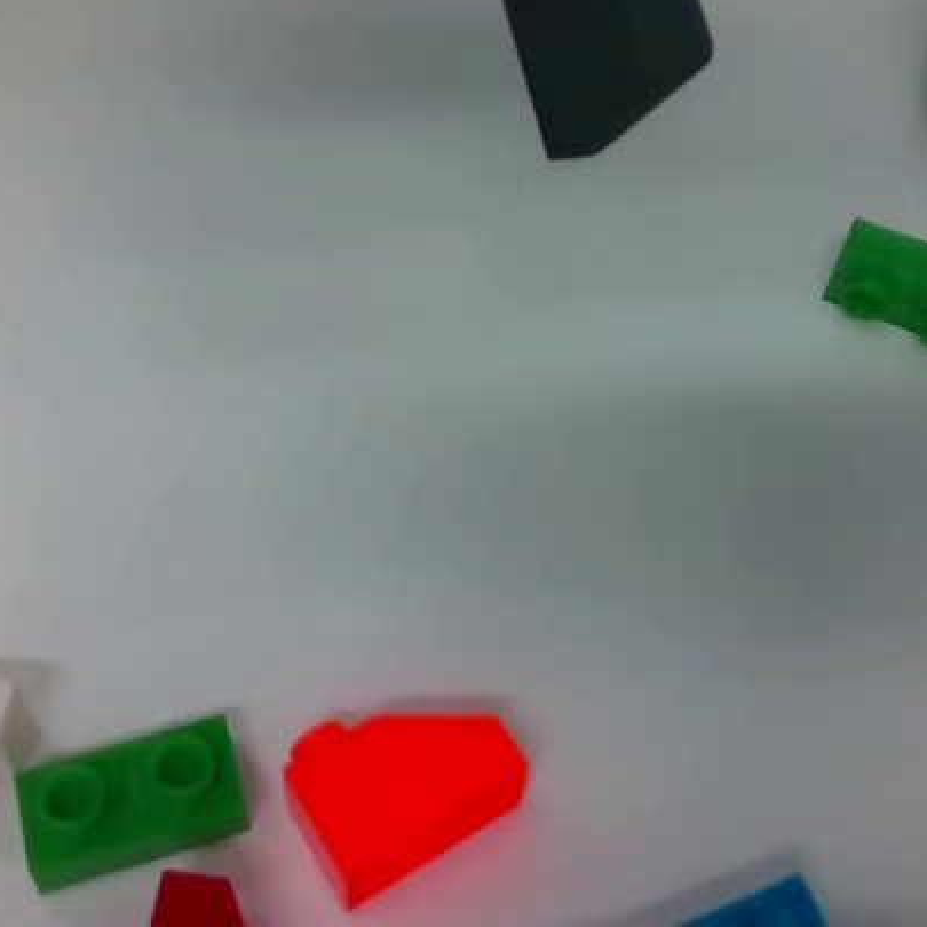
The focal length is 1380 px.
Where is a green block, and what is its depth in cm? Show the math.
Position in the image: (120, 806)
Opposite edges: (113, 744), (146, 861)
Size in the image = √((146 - 113)² + (861 - 744)²) = 122 px
Actual size ≈ 1.7 cm
Distance = focal length × actual size / size in the image = 1380 × 1.7 / 122 = 19.2 cm
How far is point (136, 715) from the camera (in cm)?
21.6
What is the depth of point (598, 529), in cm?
24.1
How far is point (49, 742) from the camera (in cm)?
21.2
